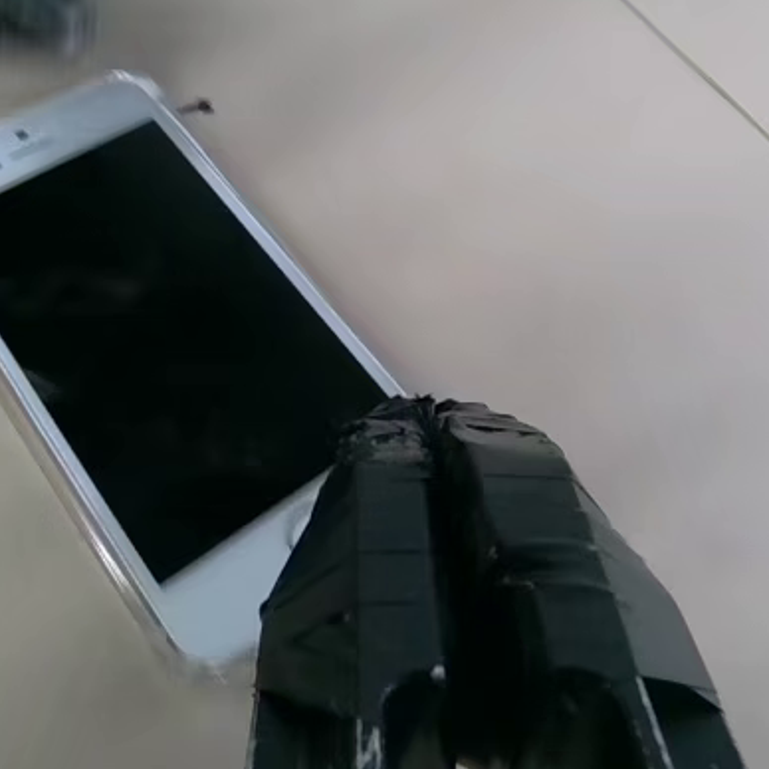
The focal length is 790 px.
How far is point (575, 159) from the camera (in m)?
0.178
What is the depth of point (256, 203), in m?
0.164
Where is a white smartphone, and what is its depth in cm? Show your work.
Location: (183, 458)
Edge pixels: (27, 437), (300, 268)
Size in pixels = √((300 - 27)² + (437 - 268)²) = 321 px
Real size ≈ 6.1 cm
Depth = focal length · real size / size in pixels = 790 · 6.1 / 321 = 15.0 cm
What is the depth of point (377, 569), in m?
0.062
